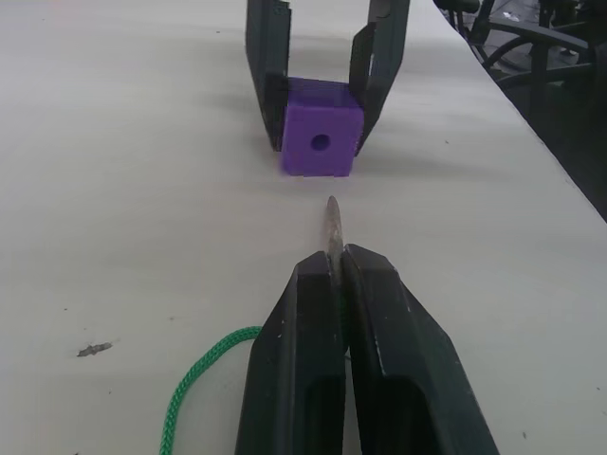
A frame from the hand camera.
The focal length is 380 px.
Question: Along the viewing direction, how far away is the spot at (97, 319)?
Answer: roughly 100 millimetres

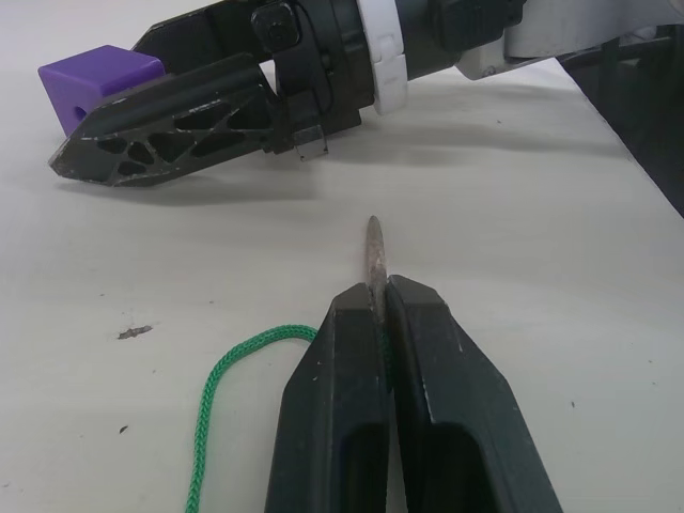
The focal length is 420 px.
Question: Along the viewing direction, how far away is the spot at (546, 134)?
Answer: roughly 181 millimetres

